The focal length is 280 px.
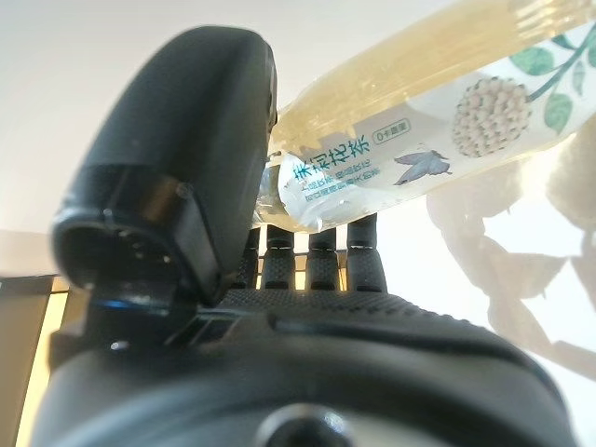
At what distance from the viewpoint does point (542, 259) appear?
0.473 ft

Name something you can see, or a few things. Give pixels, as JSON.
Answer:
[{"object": "bottle", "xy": [419, 113]}]

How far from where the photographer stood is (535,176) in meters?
0.144

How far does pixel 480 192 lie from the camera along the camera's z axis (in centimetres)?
18.5

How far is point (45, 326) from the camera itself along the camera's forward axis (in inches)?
21.03

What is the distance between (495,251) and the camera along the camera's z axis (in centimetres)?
17.6

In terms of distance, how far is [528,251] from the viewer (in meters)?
0.152

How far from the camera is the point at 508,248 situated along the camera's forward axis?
16.6cm

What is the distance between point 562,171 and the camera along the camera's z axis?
13.1 centimetres
